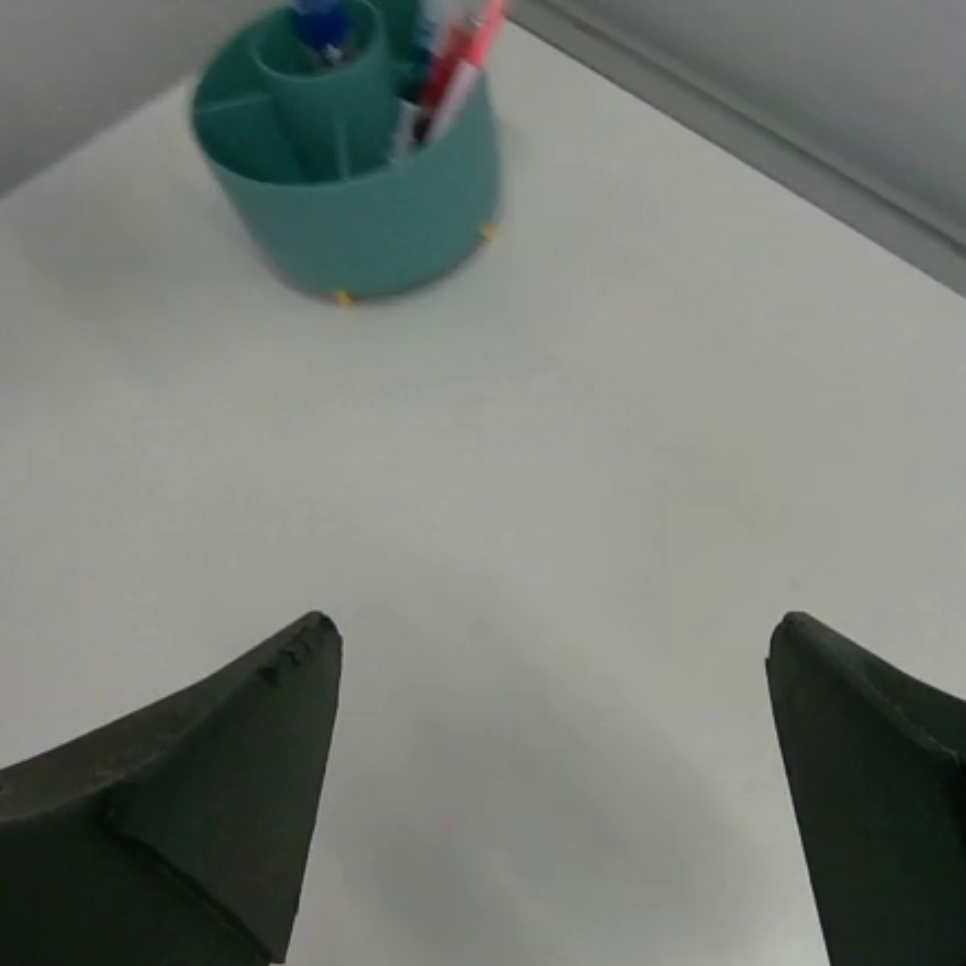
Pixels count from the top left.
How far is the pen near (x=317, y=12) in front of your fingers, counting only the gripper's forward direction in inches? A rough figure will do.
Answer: 13
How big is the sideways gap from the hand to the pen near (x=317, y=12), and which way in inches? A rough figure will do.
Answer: left by 4
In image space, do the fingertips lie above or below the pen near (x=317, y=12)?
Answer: below
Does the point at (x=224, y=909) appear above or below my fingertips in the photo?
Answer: below
